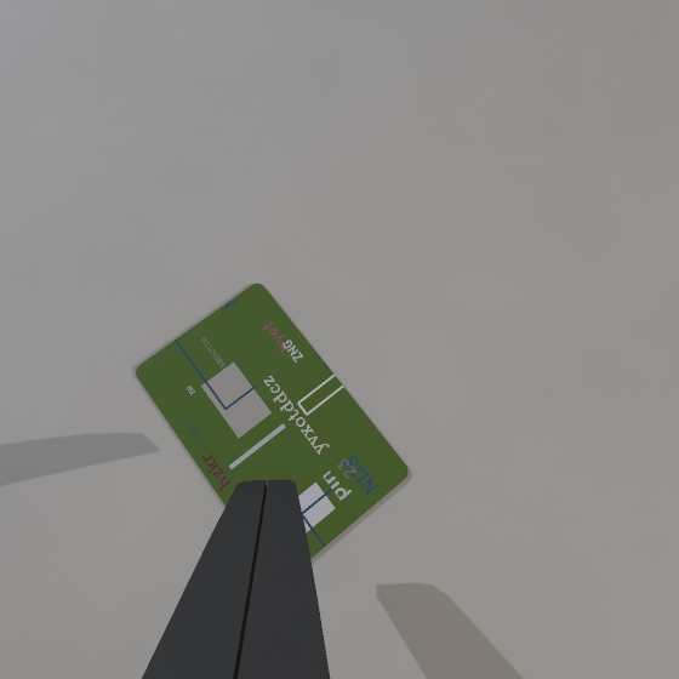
Operator: What's the distance from my viewpoint to the card @ x=270, y=414, in inches? Roughly is fine.
Robot: About 6 inches.
Operator: From where the camera stands, is the surface at x=160, y=445 or the surface at x=275, y=1 closer?
Robot: The surface at x=160, y=445.
Operator: Depth to the surface at x=129, y=209, please. Measure in inches. Roughly is fine.
Robot: About 7 inches.
Operator: Which one's nearer, the surface at x=197, y=39 or the surface at x=537, y=415?
Robot: The surface at x=537, y=415.
Operator: Report the depth value at the surface at x=81, y=297. Measure in inches. Roughly is fine.
Robot: About 7 inches.
Operator: Estimate depth: the surface at x=201, y=348. Measure in inches. Roughly is fine.
Robot: About 6 inches.
Operator: Can you estimate how far the surface at x=275, y=1 is from the card @ x=270, y=414, in inches? Roughly is fine.
Robot: About 7 inches.
